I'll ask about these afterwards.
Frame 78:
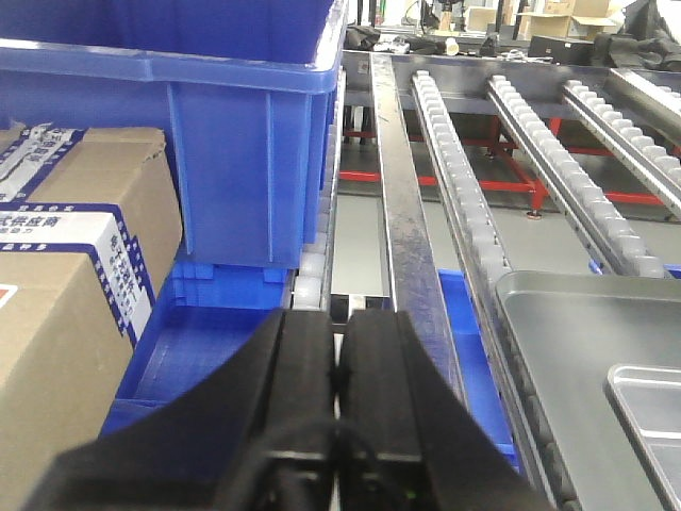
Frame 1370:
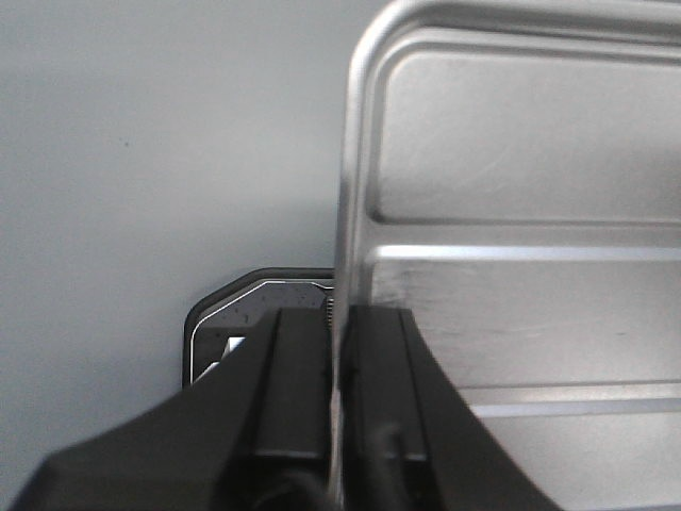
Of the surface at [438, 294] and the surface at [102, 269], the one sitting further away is the surface at [102, 269].
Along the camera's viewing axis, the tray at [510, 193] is 0.13 m out.
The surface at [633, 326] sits 0.15 m from the camera.
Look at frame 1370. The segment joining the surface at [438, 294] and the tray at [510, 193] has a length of 0.03 m.
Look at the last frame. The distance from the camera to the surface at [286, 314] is 0.12 m.
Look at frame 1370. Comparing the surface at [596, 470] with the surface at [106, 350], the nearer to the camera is the surface at [596, 470].
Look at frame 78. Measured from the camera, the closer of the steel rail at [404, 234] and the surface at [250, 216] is the surface at [250, 216].
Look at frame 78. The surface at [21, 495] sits 0.22 m from the camera.
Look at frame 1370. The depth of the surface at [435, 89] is 0.12 m.
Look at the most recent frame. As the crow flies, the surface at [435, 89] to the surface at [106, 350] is 0.98 m.
